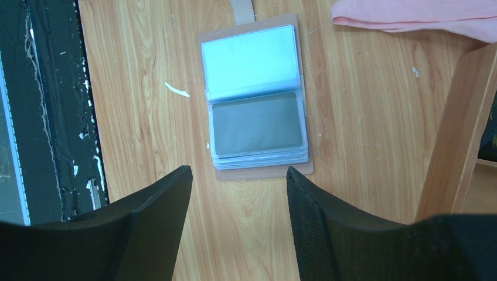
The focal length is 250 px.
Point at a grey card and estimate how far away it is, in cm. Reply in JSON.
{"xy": [256, 122], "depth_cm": 24.8}
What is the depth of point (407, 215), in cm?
24.4
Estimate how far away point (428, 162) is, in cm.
23.8
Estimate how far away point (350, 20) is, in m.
0.238
